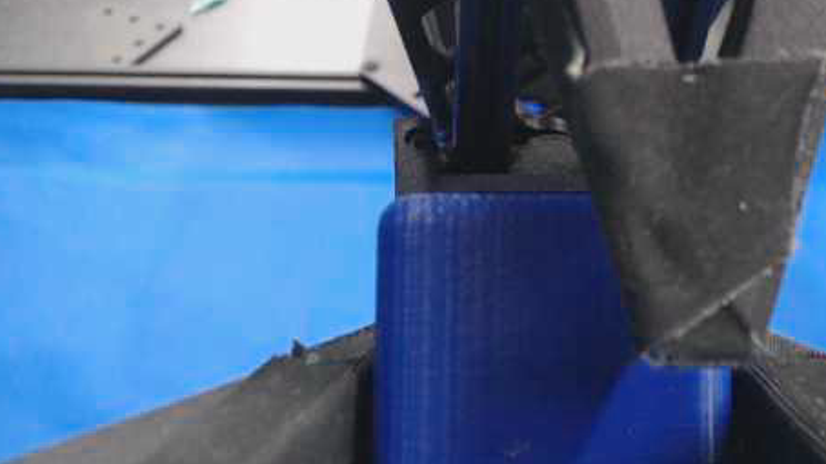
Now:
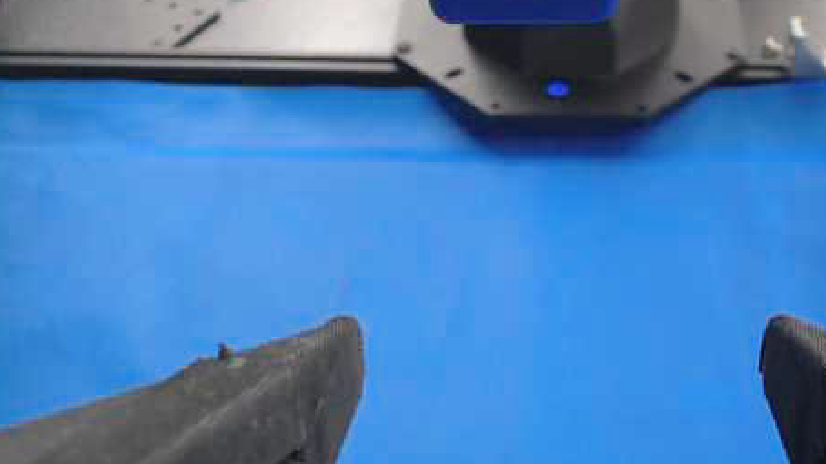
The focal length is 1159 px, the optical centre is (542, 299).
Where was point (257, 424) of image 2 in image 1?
on the gripper
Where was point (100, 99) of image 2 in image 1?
[57, 120]
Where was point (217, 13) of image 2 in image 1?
[179, 28]
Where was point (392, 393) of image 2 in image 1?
hidden
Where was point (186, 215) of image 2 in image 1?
[145, 243]
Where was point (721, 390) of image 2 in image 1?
hidden
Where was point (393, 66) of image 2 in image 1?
[362, 85]
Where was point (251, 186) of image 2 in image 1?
[213, 212]
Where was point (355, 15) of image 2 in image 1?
[322, 30]
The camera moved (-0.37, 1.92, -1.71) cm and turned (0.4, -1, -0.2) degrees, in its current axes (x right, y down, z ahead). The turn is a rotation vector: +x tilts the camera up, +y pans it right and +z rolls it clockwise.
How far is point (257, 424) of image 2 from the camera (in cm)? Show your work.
In image 1: it moves with the camera, so can't triangulate
Estimated depth ≈ 12.7 cm
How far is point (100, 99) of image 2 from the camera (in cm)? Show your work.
In image 1: (57, 120)
Lens distortion: small
Without the rotation = (57, 120) rotated by (-0.4, 1, 0.2) degrees = (82, 128)
Parallax in y = 128 - 99 = 29 px
Pixels from centre = 128 - 299 = -171 px
Depth = (focal length * move down - pixels from centre * move ahead) / parallax = (1159 * 1.92 - (-171) * (-1.71)) / 29 = (2225.28 - 292.41) / 29 = 1932.87 / 29 = 66.7 cm
